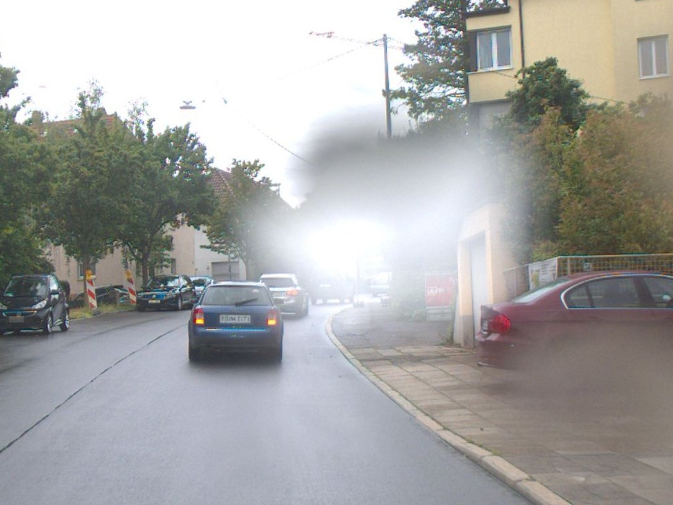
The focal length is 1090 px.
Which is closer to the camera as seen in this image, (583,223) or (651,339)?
(651,339)

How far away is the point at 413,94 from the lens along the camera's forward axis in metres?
61.8

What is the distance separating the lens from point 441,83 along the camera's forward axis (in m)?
60.2

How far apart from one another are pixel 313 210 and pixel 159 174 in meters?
29.3

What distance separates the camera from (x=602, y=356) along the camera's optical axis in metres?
13.6

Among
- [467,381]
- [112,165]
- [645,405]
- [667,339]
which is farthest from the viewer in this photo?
[112,165]

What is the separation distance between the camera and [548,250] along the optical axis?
667 inches

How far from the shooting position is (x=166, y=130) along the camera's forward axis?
181 ft

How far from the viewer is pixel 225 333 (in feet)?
61.4

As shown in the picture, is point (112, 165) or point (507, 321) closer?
point (507, 321)

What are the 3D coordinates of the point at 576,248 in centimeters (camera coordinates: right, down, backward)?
(385, -7, -1779)

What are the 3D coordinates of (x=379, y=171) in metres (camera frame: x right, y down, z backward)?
(1.42, -2.56, -36.74)

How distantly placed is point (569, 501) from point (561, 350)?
6466mm

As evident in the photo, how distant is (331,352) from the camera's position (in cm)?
2180

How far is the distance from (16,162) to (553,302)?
18.7 metres

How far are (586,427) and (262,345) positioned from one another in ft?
29.7

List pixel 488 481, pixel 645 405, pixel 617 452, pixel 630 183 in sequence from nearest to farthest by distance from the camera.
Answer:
1. pixel 488 481
2. pixel 617 452
3. pixel 645 405
4. pixel 630 183

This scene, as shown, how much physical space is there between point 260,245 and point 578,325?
2139 inches

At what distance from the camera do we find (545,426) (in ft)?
35.3

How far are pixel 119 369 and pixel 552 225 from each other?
742cm

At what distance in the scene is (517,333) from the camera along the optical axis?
13745 millimetres

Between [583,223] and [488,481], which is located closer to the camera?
[488,481]

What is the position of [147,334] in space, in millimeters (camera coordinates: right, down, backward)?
(-4661, 1924, -26578)
